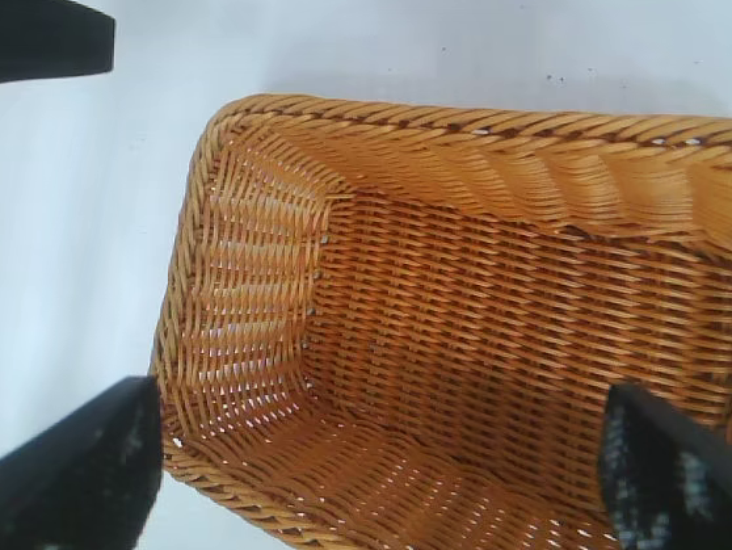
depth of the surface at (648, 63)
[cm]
30.3 cm.
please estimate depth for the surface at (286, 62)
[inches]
17.1 in.
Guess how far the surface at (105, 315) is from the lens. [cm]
51.2 cm.
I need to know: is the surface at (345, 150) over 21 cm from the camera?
Yes.
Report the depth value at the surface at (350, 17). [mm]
406 mm.
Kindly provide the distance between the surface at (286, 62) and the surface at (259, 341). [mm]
184 mm.
